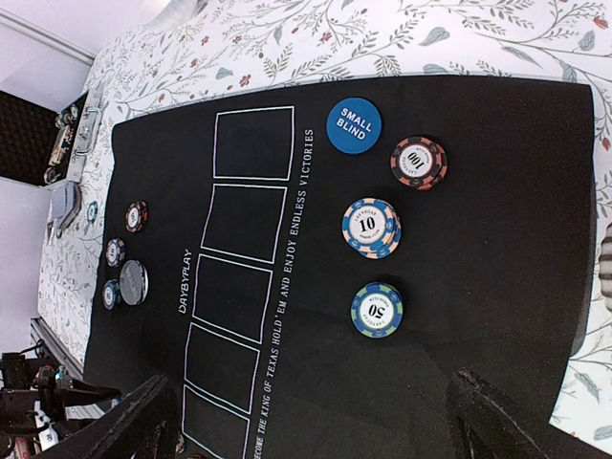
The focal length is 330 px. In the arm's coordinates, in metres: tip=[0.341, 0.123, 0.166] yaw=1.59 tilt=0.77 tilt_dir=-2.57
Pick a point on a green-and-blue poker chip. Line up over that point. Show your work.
Green-and-blue poker chip: at (377, 310)
Where the gripper would land: (407, 331)
Error right in the picture ≈ -0.020 m
Error up in the picture ≈ 0.018 m
Picture right, in the arm's axes = (cos(yaw), sin(yaw)) = (cos(1.59), sin(1.59)) = (-0.019, 1.000)
Picture up, in the arm's axes = (-sin(yaw), cos(yaw)) = (-1.000, -0.019)
Move = error right * picture right + error up * picture up = -0.020 * (-0.019, 1.000) + 0.018 * (-1.000, -0.019) = (-0.018, -0.020) m
Target = tip + move = (0.341, 0.123) + (-0.018, -0.020) = (0.323, 0.103) m
Distance to move = sqrt((-0.018)^2 + (-0.020)^2) = 0.027 m
Already lined up (within 0.02 m)? 0.027 >= 0.02, so no
